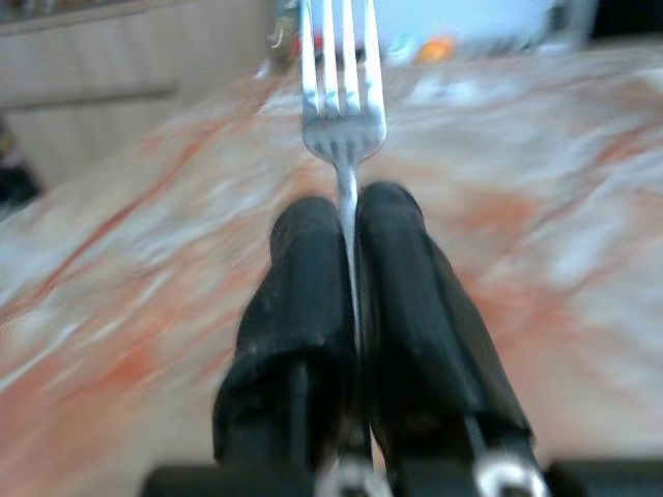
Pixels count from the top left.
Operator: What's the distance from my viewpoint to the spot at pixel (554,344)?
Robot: Somewhere near 0.216 meters.
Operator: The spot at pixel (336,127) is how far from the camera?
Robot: I'd estimate 0.113 meters.
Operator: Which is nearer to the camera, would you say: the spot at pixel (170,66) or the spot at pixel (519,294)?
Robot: The spot at pixel (519,294) is closer.
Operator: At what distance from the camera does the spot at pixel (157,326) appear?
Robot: It's about 0.268 meters away.
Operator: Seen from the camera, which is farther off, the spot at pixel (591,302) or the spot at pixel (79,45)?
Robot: The spot at pixel (79,45) is deeper.
